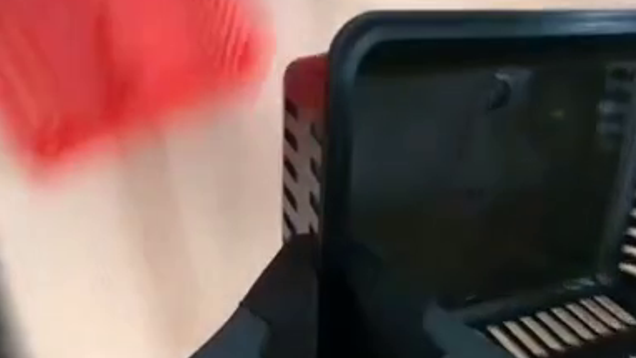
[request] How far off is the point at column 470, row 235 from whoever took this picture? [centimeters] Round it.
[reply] About 19 cm
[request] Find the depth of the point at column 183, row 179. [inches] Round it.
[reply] About 11 in
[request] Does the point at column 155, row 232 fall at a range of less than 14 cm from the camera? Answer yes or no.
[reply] No
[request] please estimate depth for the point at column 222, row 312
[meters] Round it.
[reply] About 0.29 m
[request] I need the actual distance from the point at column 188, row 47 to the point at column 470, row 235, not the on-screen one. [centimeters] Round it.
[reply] About 18 cm
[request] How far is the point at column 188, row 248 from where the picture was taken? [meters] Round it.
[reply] About 0.29 m
